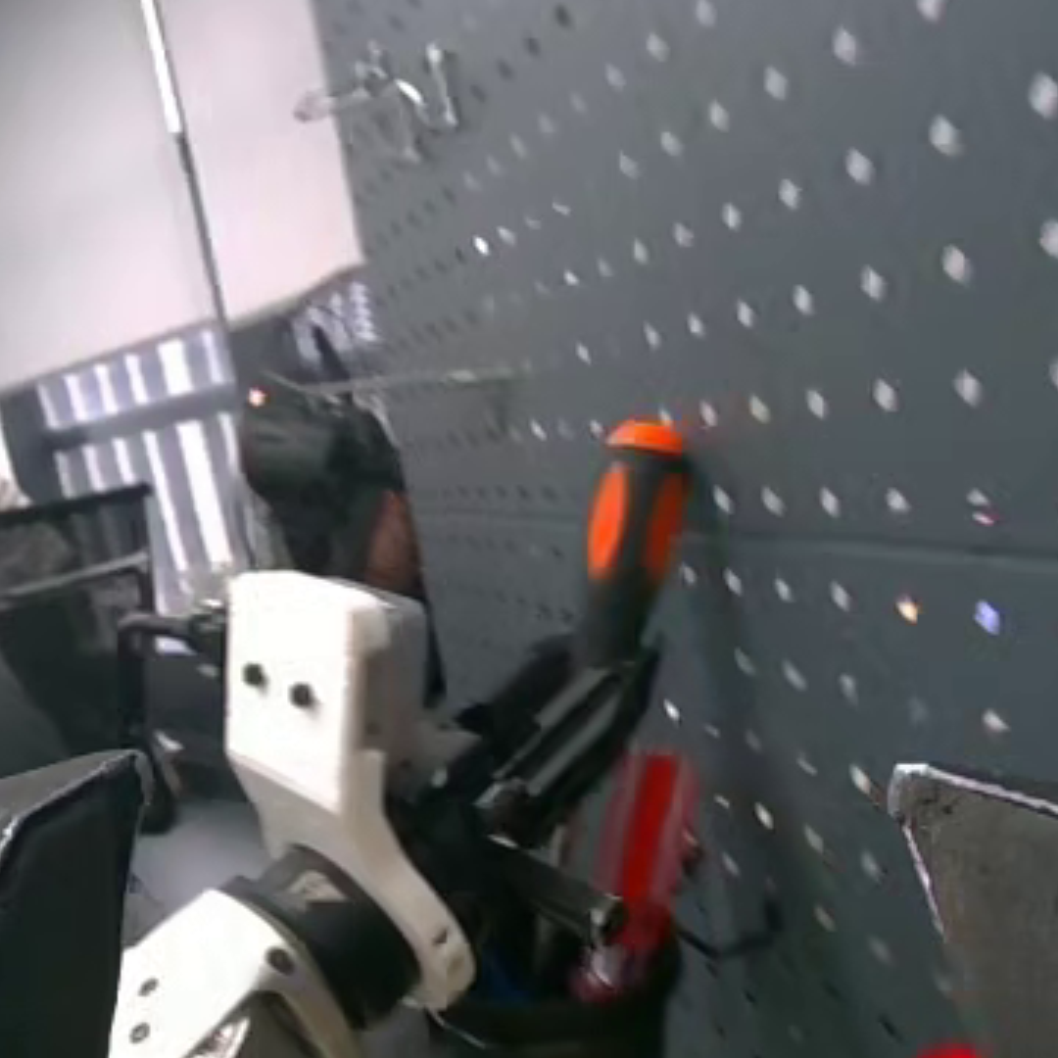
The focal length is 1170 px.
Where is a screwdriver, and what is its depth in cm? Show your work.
Pixel: (639, 506)
Edge pixels: (595, 666), (661, 425)
Span in the image = sqrt((661 - 595)^2 + (666 - 425)^2) = 250 px
Real span: about 8.0 cm
Depth = focal length * real span / span in the image = 1170 * 8.0 / 250 = 37.4 cm
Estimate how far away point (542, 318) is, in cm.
44.3
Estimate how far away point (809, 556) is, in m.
0.321
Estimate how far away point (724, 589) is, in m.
0.363
